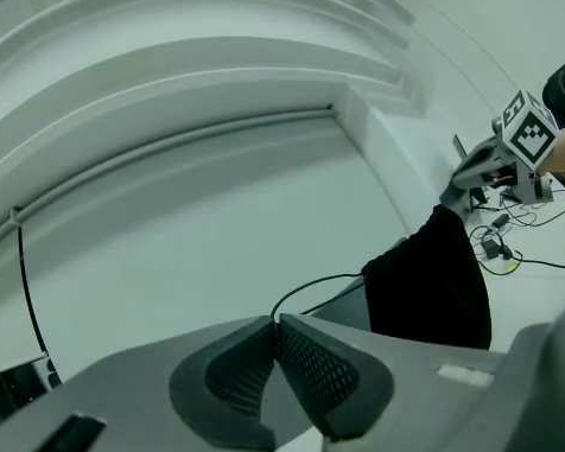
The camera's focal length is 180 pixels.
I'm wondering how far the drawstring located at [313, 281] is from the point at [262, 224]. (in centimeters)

28 cm

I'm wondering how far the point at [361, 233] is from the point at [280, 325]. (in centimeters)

77 cm

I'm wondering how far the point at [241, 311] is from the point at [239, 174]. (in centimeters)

50 cm

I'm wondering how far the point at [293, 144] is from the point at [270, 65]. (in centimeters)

43 cm

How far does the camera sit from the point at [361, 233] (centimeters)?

78 cm

